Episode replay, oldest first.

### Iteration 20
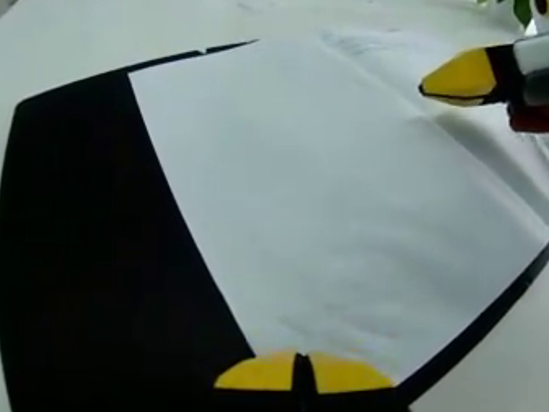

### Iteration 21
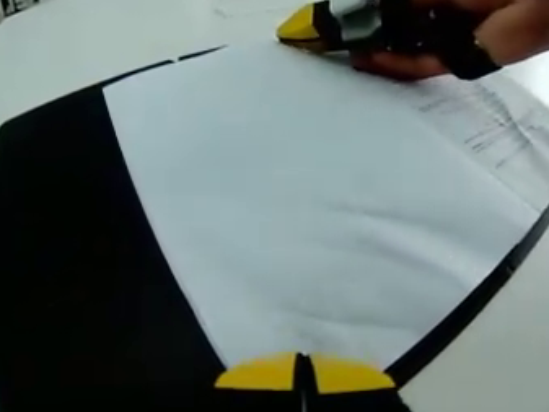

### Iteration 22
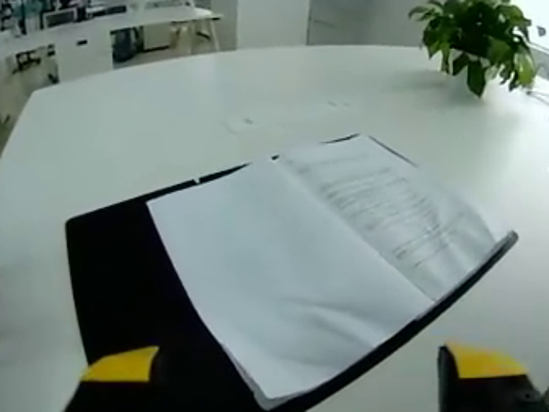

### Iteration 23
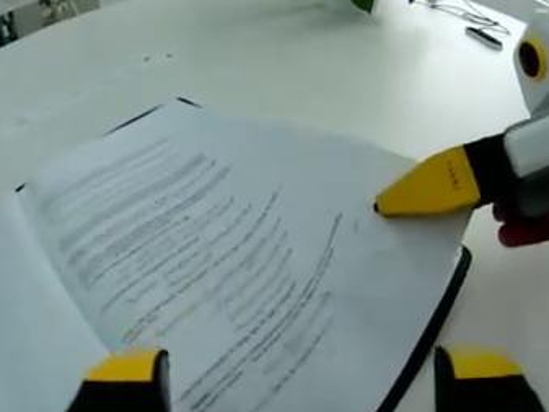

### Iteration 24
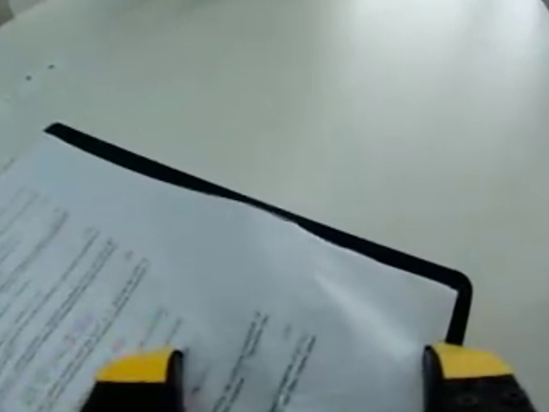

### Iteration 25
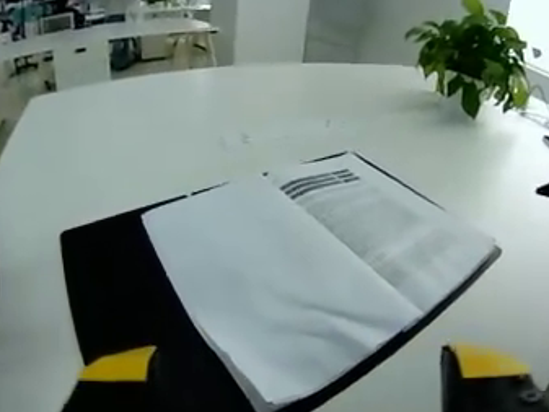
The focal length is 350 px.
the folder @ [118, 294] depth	0.316 m
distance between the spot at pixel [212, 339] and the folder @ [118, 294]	0.113 m
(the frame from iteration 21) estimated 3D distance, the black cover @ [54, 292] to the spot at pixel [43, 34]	0.513 m
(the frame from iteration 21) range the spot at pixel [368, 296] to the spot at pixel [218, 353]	0.067 m
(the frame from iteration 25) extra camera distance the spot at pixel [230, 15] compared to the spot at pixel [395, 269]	2.268 m
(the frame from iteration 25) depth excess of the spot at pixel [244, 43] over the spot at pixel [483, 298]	2.420 m
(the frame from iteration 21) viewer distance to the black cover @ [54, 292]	0.139 m
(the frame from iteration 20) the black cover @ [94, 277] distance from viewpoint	0.142 m
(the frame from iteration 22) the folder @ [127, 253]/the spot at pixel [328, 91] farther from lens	the spot at pixel [328, 91]
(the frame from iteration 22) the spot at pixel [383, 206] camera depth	0.406 m
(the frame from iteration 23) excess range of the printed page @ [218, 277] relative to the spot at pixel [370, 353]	0.034 m
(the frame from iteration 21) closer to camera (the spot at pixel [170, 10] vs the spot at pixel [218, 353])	the spot at pixel [218, 353]
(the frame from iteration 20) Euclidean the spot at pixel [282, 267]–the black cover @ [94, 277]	0.088 m
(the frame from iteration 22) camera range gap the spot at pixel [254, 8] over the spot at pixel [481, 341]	2.336 m
